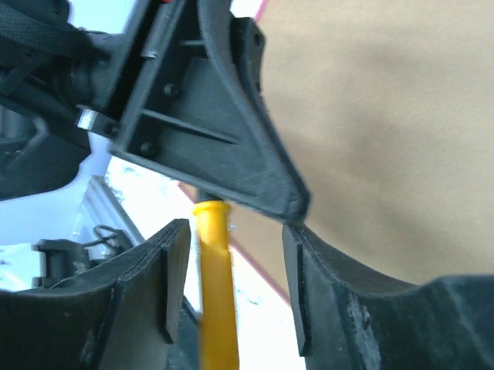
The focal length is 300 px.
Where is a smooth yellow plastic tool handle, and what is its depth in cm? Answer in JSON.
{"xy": [218, 323], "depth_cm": 11.8}
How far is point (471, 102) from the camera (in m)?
0.201
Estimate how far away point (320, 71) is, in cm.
28.7
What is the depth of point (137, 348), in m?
0.080
